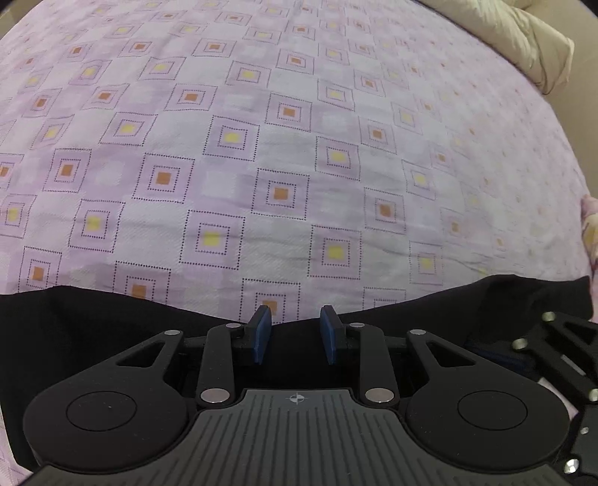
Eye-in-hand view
How far apart are the spot at [79, 125] and the spot at [153, 120] in real space, point to point in centimeters? Answer: 6.5
I want to know how far the lilac sheet at [284, 150] is from the camera. [centimeters] Answer: 17.5
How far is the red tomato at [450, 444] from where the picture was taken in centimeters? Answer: red tomato not visible
